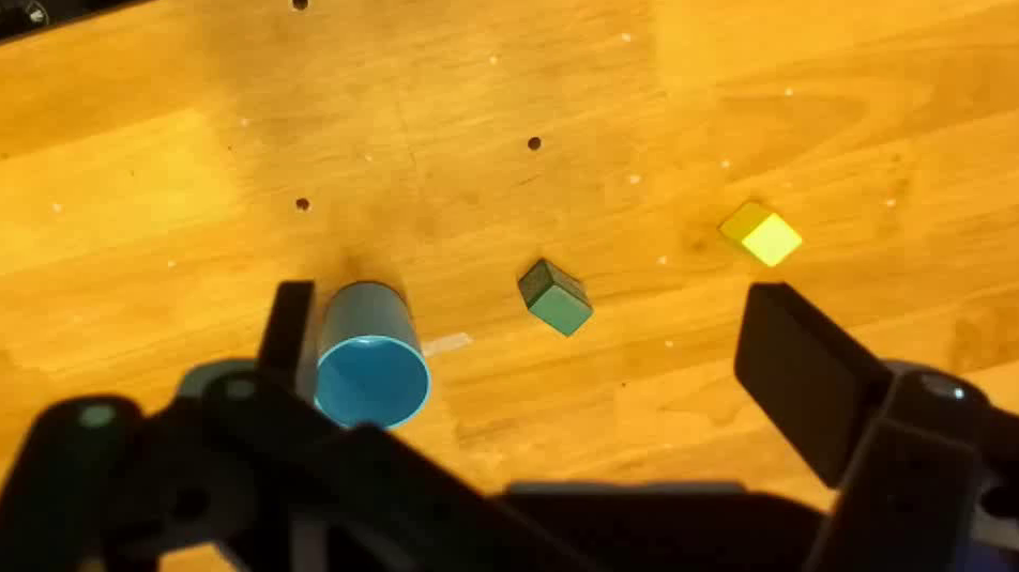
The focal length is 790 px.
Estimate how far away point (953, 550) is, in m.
0.08
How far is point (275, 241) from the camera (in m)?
0.55
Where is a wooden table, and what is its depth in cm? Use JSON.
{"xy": [456, 182], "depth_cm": 53.5}
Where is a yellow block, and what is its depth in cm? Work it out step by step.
Position in the image: (760, 232)
Opposite edges: (734, 213), (790, 254)
Apparent size = √((790 − 734)² + (254 − 213)²) = 69 px
True size ≈ 4.6 cm
Depth = focal length × true size / apparent size = 790 × 4.6 / 69 = 52.7 cm
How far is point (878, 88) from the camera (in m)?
0.51
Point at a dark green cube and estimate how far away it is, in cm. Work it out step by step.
Position in the image: (557, 298)
Opposite edges: (523, 274), (587, 320)
Apparent size = √((587 − 523)² + (320 − 274)²) = 79 px
True size ≈ 5.5 cm
Depth = focal length × true size / apparent size = 790 × 5.5 / 79 = 55.0 cm
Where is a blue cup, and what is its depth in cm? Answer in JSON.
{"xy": [366, 311], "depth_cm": 53.2}
